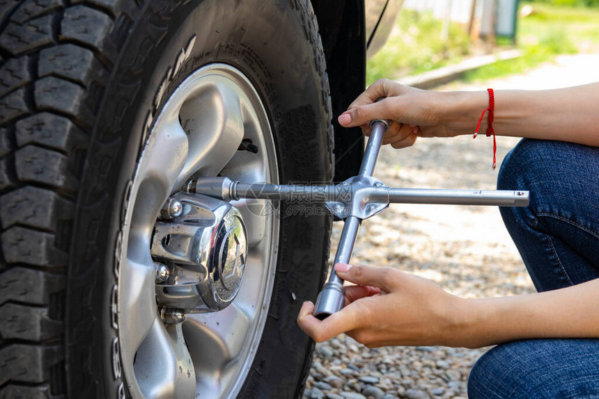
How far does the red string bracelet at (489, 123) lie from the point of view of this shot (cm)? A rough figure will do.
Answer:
125 cm or so.
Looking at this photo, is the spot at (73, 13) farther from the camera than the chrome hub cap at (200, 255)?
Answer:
no
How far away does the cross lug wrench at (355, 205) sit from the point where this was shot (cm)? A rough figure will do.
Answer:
Roughly 110 cm.
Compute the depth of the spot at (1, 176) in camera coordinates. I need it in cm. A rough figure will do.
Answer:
Estimated at 85 cm.
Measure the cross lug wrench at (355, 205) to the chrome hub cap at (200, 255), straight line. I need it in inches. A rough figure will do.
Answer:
About 7 in apart.
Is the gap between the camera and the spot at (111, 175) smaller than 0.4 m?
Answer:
no
